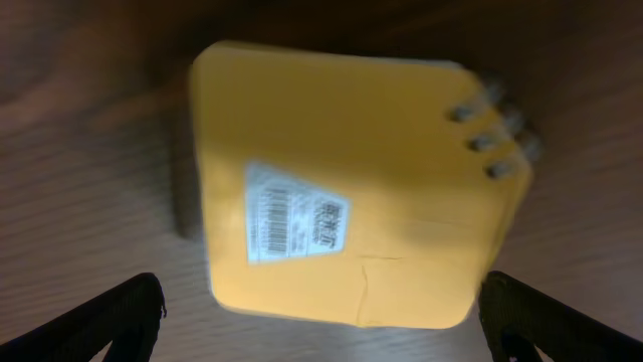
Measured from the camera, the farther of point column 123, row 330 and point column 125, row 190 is point column 125, row 190.
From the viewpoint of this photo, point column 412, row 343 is 0.13 meters away.
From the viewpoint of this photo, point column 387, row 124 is 0.07 meters away.
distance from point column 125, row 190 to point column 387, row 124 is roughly 0.08 meters
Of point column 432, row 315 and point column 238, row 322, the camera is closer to point column 432, row 315.
